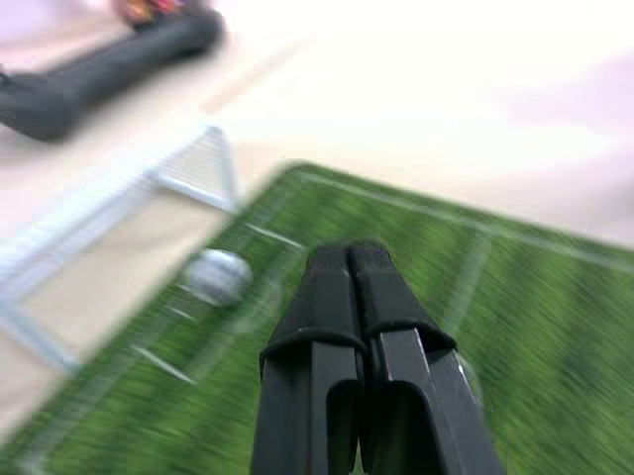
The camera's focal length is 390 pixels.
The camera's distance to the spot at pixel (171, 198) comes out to 250 millimeters.
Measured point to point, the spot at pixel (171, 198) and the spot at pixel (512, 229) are 199 millimeters apart.
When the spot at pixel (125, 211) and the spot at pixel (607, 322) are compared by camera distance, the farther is the spot at pixel (125, 211).
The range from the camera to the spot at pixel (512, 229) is 191 millimeters.
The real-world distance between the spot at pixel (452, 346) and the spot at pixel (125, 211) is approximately 233 millimeters.
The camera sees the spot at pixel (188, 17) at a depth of 379 millimeters.
